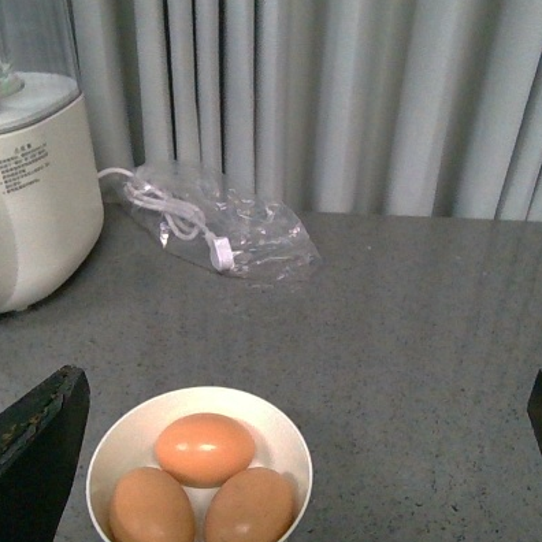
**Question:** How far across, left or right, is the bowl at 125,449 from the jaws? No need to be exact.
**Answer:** 3 in to the left.

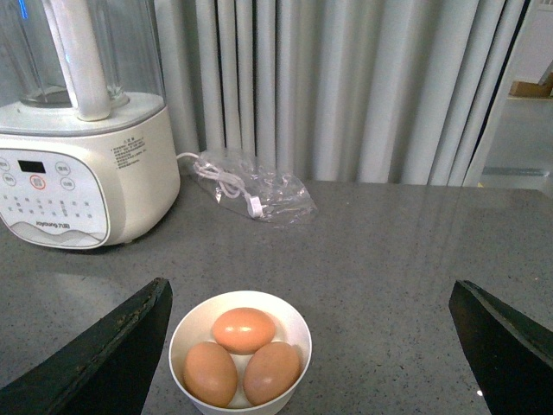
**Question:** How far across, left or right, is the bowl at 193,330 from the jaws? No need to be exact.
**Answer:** 3 in to the left.

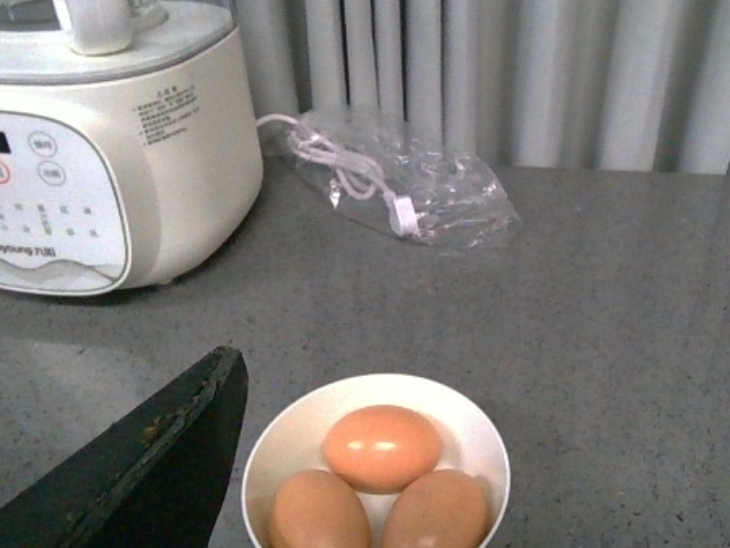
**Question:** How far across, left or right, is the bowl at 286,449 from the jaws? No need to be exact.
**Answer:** 3 in to the left.

